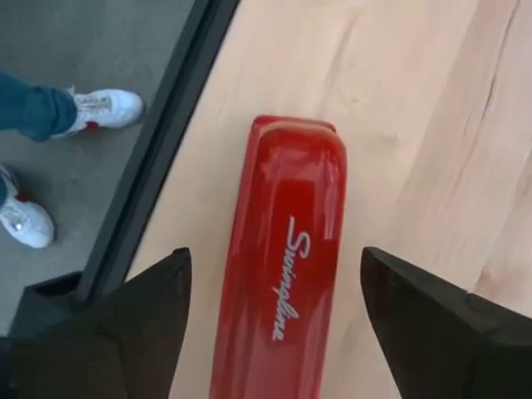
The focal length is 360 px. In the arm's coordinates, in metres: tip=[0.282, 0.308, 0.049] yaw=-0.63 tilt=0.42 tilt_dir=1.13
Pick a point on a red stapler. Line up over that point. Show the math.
Red stapler: pixel (282, 266)
Where the gripper would land: (280, 262)
Offset right in the picture ~ 0.001 m
Offset up in the picture ~ -0.001 m
Picture right, in the arm's axes = (cos(yaw), sin(yaw)) = (cos(-0.63), sin(-0.63)) = (0.808, -0.589)
Picture up, in the arm's axes = (-sin(yaw), cos(yaw)) = (0.589, 0.808)
Move = offset right * picture right + offset up * picture up = 0.001 * (0.808, -0.589) + (-0.001) * (0.589, 0.808) = (0.000, -0.001) m
Target = tip + move = (0.282, 0.308) + (0.000, -0.001) = (0.282, 0.307) m
Length of the move = sqrt(0.000**2 + (-0.001)**2) = 0.001 m
Lined up already (within 0.02 m)? 0.001 < 0.02, so yes
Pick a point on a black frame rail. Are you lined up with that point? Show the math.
Black frame rail: pixel (161, 145)
Where the gripper would land: (280, 262)
Offset right in the picture ~ -0.054 m
Offset up in the picture ~ 0.046 m
Picture right, in the arm's axes = (cos(yaw), sin(yaw)) = (cos(-0.63), sin(-0.63)) = (0.808, -0.589)
Picture up, in the arm's axes = (-sin(yaw), cos(yaw)) = (0.589, 0.808)
Move = offset right * picture right + offset up * picture up = -0.054 * (0.808, -0.589) + 0.046 * (0.589, 0.808) = (-0.017, 0.069) m
Target = tip + move = (0.282, 0.308) + (-0.017, 0.069) = (0.265, 0.377) m
Length of the move = sqrt((-0.017)**2 + 0.069**2) = 0.071 m
Lined up (within 0.02 m)? 0.071 >= 0.02, so no
